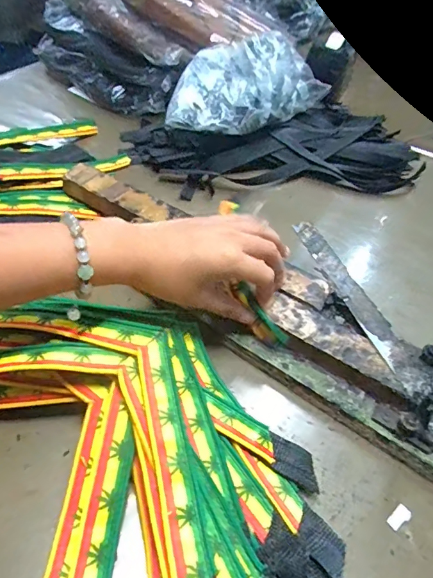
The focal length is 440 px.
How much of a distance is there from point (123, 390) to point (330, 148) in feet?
1.615

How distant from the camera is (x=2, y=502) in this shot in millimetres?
305

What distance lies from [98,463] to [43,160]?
1.329ft

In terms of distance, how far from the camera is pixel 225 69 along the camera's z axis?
1.922 feet

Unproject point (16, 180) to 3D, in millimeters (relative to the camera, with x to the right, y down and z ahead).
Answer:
(-234, -127, 508)

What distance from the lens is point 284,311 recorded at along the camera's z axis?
39.5 centimetres

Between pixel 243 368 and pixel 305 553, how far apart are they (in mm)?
152

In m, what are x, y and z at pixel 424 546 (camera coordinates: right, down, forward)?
(0.150, 0.185, 0.313)

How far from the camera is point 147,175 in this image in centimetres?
59.5

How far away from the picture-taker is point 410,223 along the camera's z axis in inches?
22.99

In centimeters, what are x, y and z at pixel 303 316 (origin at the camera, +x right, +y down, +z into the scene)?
(7.9, 2.5, 39.4)

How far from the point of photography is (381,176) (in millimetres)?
635

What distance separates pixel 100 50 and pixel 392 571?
729 millimetres

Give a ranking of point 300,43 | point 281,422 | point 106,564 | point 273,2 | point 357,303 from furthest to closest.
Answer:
point 300,43
point 273,2
point 357,303
point 281,422
point 106,564

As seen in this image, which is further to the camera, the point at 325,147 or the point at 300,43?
the point at 300,43

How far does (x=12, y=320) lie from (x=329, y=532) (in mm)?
282

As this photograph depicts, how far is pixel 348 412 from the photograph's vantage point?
14.24 inches

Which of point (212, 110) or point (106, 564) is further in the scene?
point (212, 110)

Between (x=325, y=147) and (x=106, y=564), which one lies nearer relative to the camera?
(x=106, y=564)

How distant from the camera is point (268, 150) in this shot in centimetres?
61.4

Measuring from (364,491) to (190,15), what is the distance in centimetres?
68.0

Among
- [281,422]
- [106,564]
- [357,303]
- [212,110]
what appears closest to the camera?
[106,564]

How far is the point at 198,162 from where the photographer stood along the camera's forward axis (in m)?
0.599
